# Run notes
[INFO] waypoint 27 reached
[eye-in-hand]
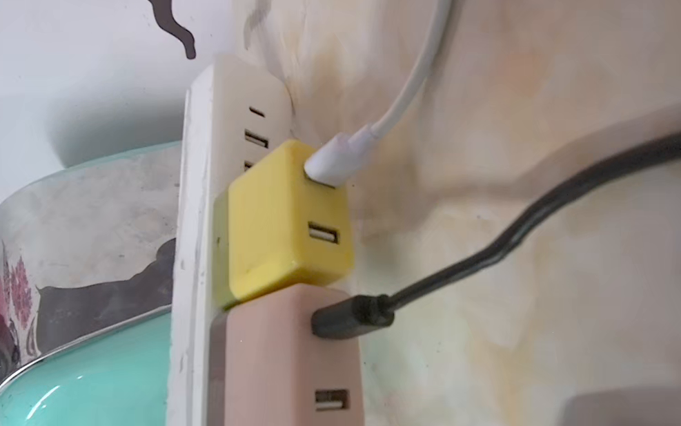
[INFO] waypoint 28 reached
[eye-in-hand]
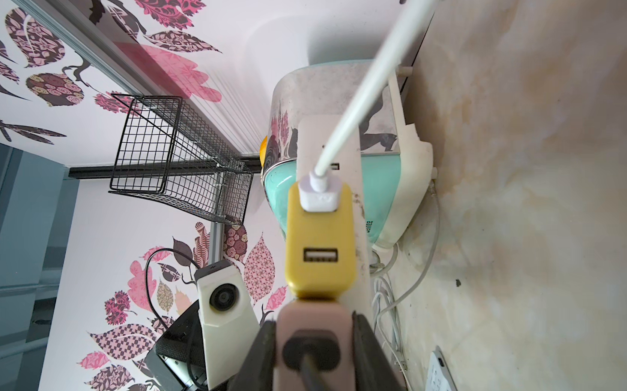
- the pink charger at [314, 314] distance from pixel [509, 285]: 14.5 centimeters
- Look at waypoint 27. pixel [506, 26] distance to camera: 8.8 centimeters
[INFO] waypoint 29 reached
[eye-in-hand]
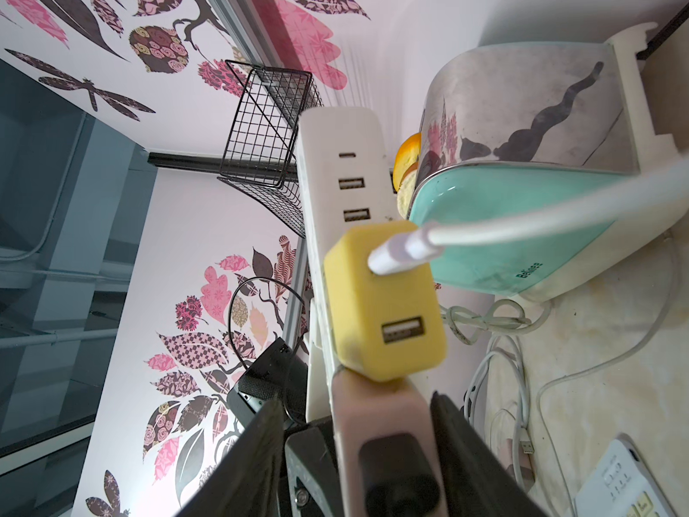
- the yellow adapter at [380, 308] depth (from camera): 7.8 centimeters
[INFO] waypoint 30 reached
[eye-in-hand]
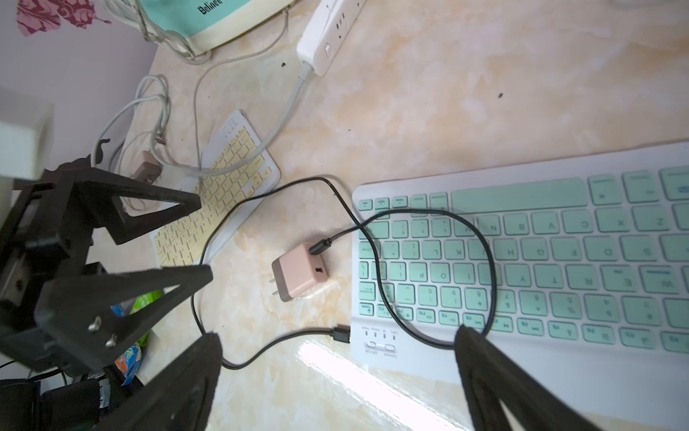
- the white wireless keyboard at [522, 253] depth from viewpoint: 17.8 centimeters
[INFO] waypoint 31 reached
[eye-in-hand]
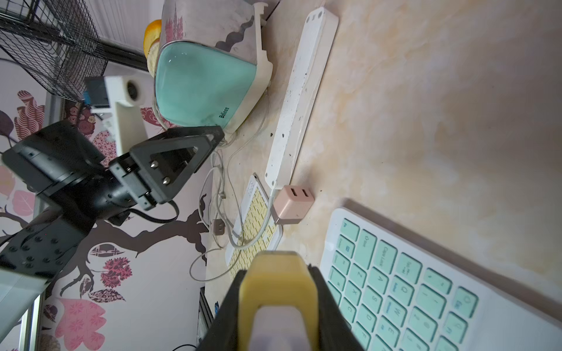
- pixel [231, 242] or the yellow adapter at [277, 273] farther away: Pixel [231, 242]
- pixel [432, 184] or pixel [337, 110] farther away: Pixel [337, 110]
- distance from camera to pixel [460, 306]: 12.3 centimeters
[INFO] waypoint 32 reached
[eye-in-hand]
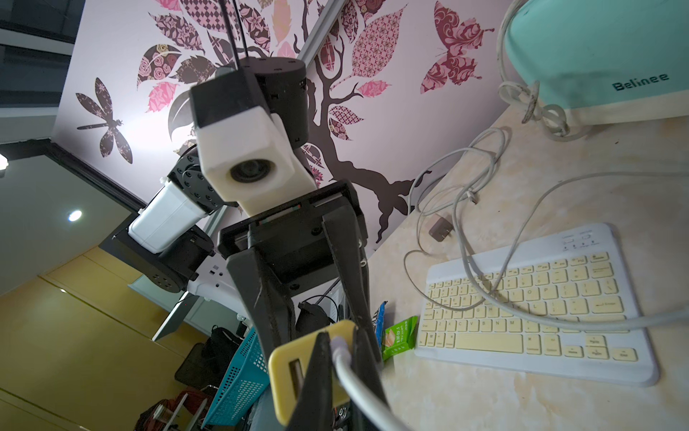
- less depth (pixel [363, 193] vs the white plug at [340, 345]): The white plug at [340, 345]
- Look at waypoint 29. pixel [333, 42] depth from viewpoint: 37.3 centimeters
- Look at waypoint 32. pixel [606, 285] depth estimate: 23.3 centimeters
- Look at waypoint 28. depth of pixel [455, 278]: 22.8 centimeters
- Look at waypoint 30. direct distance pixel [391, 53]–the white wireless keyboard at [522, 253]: 22.6 centimeters
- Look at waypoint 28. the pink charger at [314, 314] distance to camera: 8.0 centimeters
